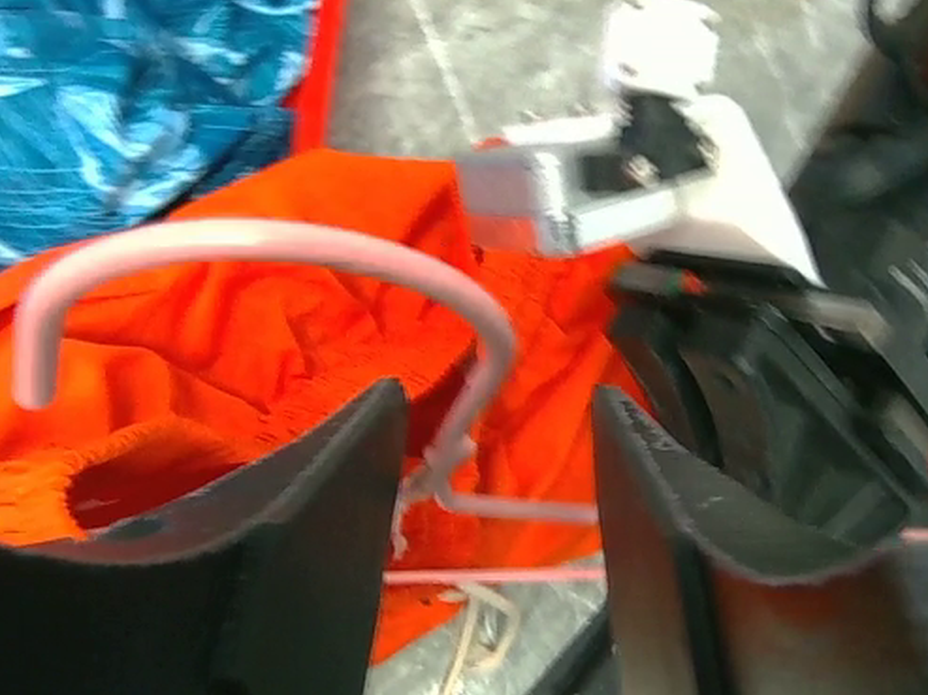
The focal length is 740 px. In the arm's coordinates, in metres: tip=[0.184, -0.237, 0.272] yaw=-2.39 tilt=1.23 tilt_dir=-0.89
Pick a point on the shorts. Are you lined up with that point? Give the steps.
Shorts: at (211, 364)
Where the gripper would land, going straight down: (430, 486)
Error right in the picture ≈ -0.093 m
Error up in the picture ≈ 0.046 m
Picture right, in the arm's axes = (cos(yaw), sin(yaw)) = (cos(-2.39), sin(-2.39)) = (-0.731, -0.683)
Picture up, in the arm's axes = (-sin(yaw), cos(yaw)) = (0.683, -0.731)
Move = error right × picture right + error up × picture up = -0.093 × (-0.731, -0.683) + 0.046 × (0.683, -0.731) = (0.099, 0.030) m
New position = tip + move = (0.184, -0.237) + (0.099, 0.030) = (0.283, -0.207) m
Distance to move = √(0.099² + 0.030²) = 0.103 m
Lined up (within 0.02 m)? 0.103 ≥ 0.02, so no
